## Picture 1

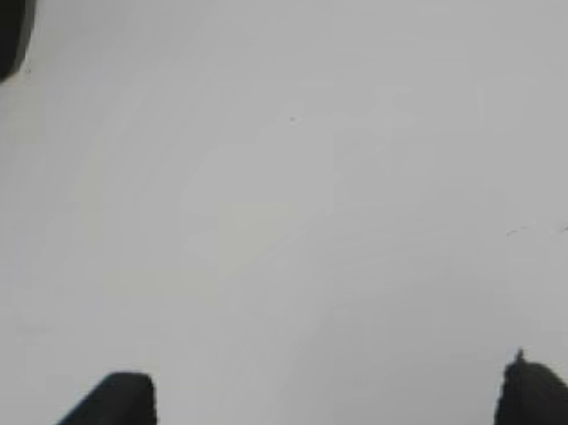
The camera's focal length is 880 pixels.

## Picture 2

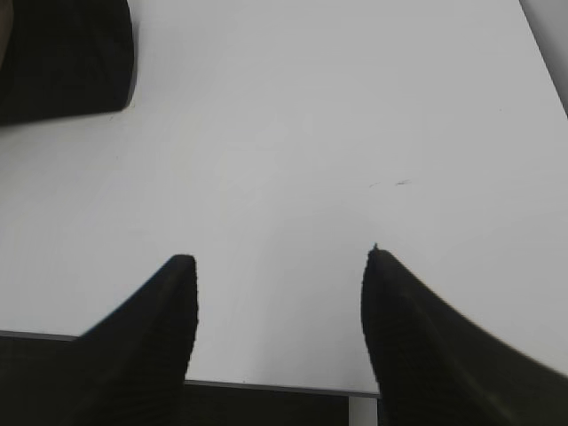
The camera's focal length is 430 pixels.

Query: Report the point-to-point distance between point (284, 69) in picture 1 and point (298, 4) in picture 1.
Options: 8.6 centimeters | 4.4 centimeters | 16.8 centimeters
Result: 4.4 centimeters
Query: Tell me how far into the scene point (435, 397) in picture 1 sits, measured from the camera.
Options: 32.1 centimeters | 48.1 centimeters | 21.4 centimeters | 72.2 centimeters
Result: 32.1 centimeters
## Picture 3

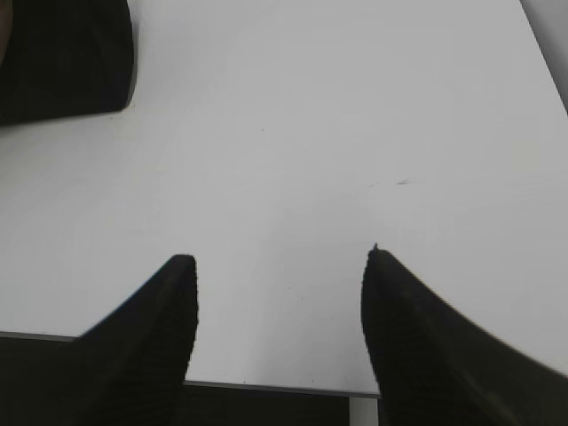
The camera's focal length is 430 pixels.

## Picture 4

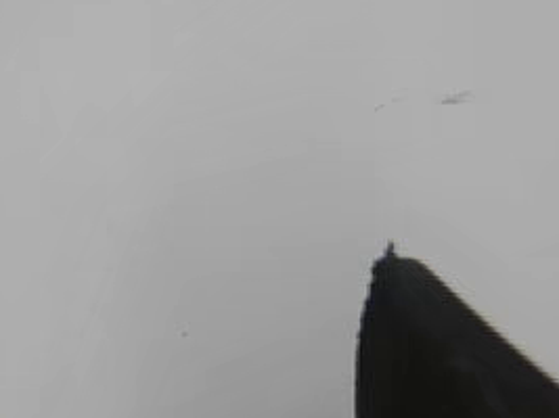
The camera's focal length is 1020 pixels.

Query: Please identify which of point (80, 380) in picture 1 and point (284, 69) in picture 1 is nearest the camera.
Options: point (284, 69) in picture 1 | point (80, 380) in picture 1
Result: point (80, 380) in picture 1
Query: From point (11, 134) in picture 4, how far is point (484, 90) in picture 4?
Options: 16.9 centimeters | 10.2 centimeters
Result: 16.9 centimeters
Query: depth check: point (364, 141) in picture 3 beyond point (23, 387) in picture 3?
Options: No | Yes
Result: Yes
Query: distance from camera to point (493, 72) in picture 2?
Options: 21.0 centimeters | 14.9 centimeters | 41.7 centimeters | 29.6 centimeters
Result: 41.7 centimeters
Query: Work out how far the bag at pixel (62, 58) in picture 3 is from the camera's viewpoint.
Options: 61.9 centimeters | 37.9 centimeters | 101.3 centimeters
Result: 37.9 centimeters
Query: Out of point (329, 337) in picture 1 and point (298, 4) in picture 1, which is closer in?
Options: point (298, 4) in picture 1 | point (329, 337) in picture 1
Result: point (329, 337) in picture 1
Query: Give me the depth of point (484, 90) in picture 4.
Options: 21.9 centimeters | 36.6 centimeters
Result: 36.6 centimeters
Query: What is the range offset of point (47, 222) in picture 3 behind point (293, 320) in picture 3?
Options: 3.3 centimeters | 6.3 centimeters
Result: 6.3 centimeters
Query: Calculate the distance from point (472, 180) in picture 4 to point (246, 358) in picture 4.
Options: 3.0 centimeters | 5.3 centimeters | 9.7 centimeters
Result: 9.7 centimeters
